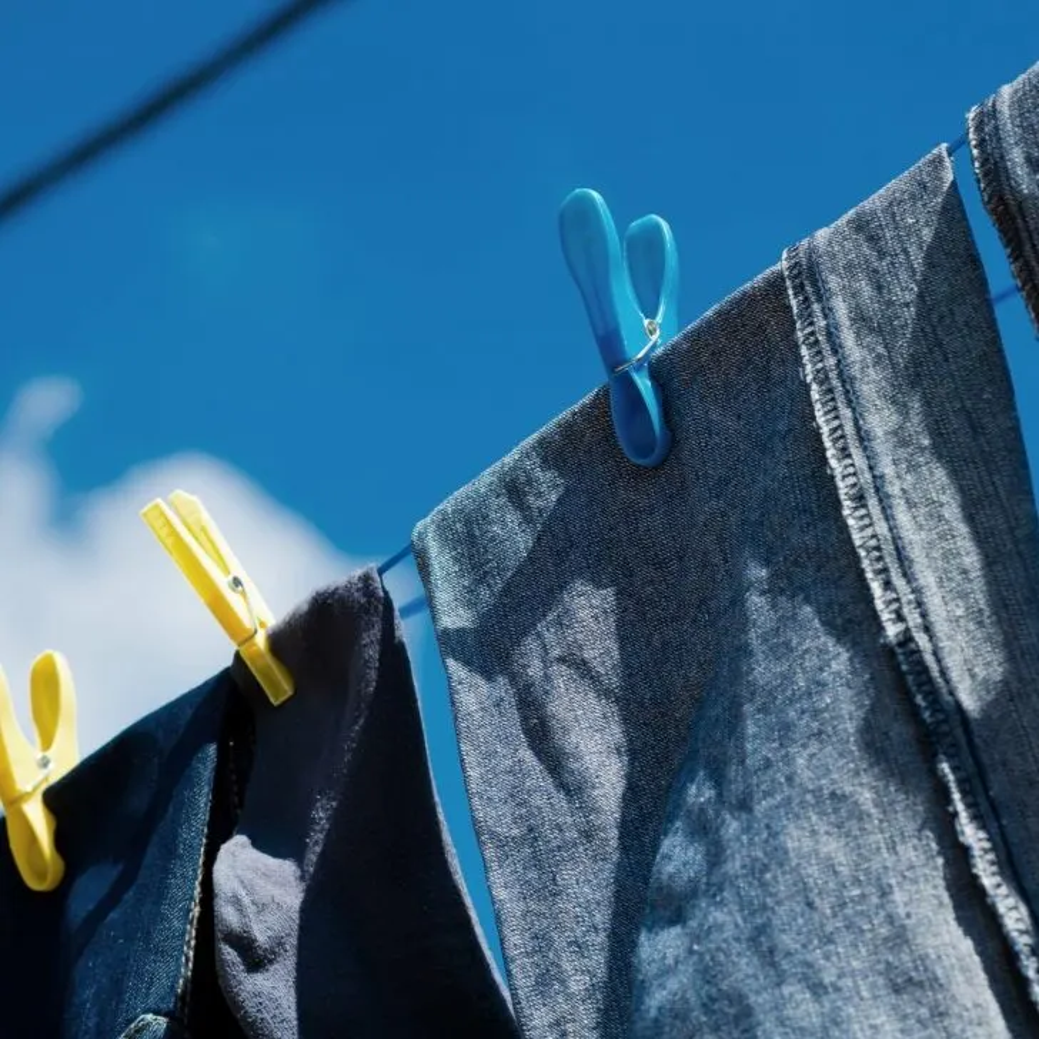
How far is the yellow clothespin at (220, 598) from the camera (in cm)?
90.2
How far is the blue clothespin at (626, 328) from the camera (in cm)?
82.1
